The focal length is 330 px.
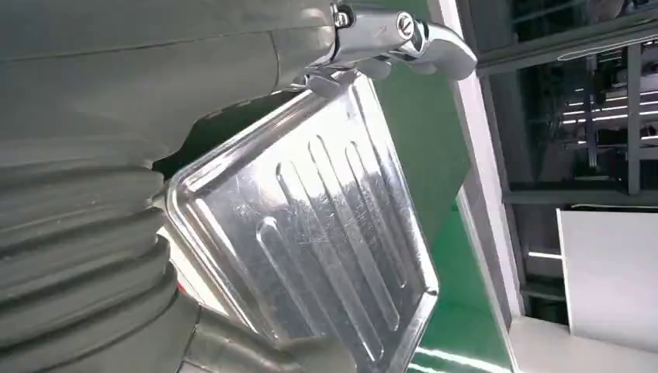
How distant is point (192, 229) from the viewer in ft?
0.661

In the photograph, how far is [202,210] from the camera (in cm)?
20.6

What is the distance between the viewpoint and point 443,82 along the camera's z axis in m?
0.672

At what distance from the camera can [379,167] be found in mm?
359

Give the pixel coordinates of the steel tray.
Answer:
[310,233]

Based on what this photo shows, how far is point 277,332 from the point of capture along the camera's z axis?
0.254 meters
